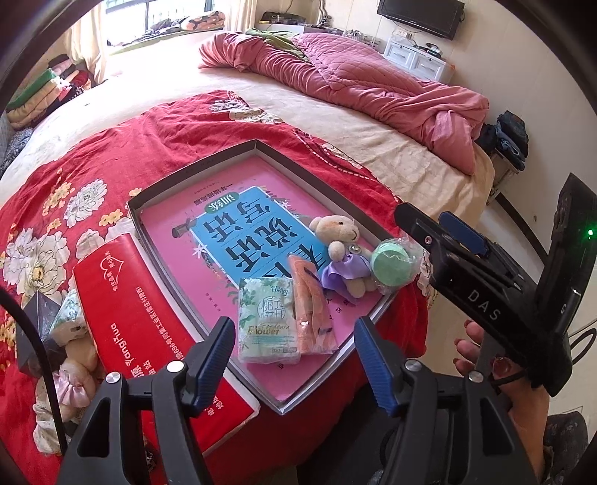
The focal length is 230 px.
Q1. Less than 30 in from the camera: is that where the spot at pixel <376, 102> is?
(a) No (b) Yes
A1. b

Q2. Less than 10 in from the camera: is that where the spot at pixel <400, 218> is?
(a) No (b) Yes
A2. b

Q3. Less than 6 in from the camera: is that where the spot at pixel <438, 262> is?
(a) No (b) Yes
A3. b

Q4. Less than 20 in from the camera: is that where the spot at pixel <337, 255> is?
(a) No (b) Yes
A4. b

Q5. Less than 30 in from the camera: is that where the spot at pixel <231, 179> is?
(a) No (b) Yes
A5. b

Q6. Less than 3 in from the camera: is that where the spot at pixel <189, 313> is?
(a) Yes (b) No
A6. b

